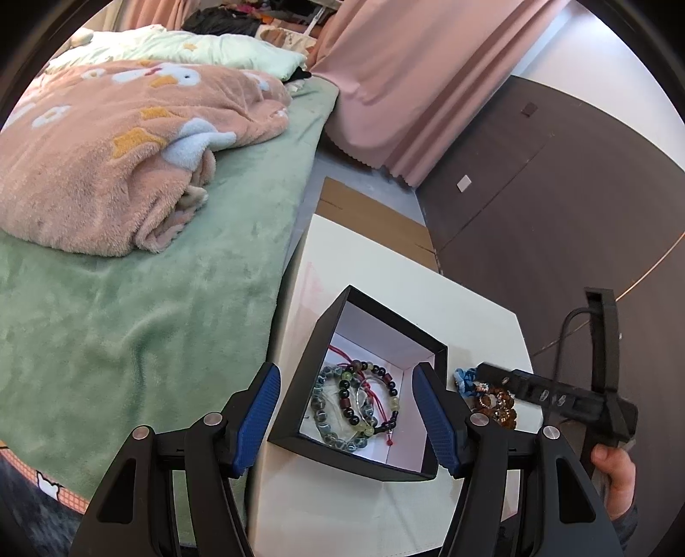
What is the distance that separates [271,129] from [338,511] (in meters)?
0.519

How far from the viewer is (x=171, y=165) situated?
0.625 ft

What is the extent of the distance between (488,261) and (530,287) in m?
0.257

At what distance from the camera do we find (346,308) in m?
0.204

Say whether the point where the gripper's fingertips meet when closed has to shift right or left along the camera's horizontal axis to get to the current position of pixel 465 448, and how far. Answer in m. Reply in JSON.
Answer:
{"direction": "right", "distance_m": 0.037}

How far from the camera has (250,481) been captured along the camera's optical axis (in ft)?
0.459

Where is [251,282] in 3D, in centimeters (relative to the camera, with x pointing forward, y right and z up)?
(22.4, -8.3, 1.4)

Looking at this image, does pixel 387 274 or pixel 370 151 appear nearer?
pixel 387 274

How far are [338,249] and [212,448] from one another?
260 millimetres

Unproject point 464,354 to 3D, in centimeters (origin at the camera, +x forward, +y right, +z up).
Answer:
(30.9, 15.3, -7.3)

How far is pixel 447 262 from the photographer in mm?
1221

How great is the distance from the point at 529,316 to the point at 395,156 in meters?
1.240

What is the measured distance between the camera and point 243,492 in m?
0.130

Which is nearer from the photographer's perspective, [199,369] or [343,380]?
[199,369]

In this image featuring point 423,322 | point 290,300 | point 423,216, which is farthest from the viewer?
point 423,216

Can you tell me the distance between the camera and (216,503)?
4.2cm

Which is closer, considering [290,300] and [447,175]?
[290,300]

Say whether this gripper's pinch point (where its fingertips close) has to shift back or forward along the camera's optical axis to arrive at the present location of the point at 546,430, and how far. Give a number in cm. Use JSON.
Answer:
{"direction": "back", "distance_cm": 7.0}

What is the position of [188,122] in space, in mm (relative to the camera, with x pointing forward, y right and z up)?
(196, -165, 186)

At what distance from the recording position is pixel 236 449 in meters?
0.065

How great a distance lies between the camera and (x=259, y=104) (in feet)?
1.303

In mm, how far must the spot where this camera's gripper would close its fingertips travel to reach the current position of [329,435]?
76

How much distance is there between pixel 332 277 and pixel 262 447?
17.5 centimetres

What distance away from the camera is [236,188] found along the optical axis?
278mm

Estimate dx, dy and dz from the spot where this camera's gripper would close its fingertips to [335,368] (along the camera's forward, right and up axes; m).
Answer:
(0.073, -0.007, -0.021)

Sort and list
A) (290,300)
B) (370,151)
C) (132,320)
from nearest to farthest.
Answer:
(132,320) < (290,300) < (370,151)

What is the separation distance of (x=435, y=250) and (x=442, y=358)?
4.091 feet
